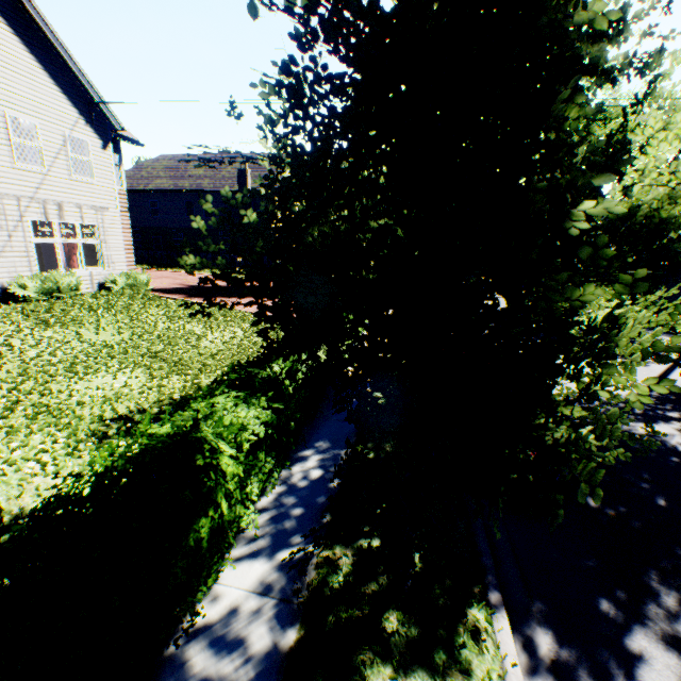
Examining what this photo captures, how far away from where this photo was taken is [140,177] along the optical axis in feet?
115

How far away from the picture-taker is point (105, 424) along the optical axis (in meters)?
6.30

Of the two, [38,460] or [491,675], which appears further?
[38,460]

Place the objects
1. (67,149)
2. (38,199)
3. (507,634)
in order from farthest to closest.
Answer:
(67,149), (38,199), (507,634)

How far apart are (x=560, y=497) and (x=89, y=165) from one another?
60.9 ft

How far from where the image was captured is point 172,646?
10.5 ft

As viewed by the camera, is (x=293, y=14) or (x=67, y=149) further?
(x=67, y=149)

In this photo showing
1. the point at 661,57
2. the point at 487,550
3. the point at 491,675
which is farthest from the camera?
the point at 487,550

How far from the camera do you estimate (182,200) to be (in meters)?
33.4

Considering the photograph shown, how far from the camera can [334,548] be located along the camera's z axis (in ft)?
14.1

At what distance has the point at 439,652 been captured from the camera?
3.24 m

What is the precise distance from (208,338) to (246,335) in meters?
1.53

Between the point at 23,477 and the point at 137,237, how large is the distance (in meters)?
37.0

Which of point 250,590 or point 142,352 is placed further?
point 142,352

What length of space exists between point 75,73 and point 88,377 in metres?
12.4

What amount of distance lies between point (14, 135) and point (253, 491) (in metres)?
15.0

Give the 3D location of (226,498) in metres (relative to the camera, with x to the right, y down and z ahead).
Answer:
(-1.39, 1.92, 4.13)

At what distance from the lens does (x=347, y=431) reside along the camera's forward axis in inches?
278

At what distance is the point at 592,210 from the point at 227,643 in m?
4.49

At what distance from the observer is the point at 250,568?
13.1 feet

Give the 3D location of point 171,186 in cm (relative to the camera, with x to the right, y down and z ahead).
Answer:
(-1653, -1507, 3338)

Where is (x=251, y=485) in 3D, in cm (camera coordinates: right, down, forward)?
(-120, 195, 458)

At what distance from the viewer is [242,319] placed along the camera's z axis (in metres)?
14.6
